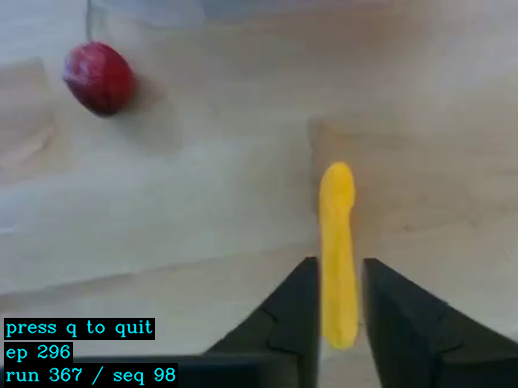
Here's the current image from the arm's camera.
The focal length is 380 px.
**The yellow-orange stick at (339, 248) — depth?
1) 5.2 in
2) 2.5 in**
1) 5.2 in

